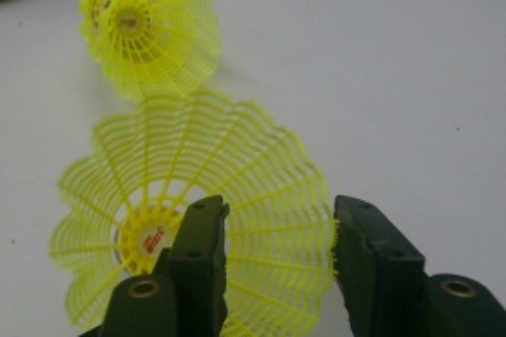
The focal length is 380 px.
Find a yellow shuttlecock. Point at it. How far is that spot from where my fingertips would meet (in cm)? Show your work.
Where the fingertips would meet: at (277, 223), depth ~ 11.2 cm
Yellow shuttlecock: at (151, 33), depth ~ 22.2 cm
Ahead = object depth - fingertip depth = 22.2 - 11.2 = 11.0 cm
Right of the fingertips ~ -6.6 cm
Down from the fingertips ~ -10.6 cm
Total distance = sqrt(ahead**2 + right**2 + down**2) = sqrt(11.0**2 + (-6.6)**2 + (-10.6)**2) = 16.6 cm
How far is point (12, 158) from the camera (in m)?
0.19
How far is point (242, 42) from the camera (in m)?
0.25
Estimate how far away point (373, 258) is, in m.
0.07
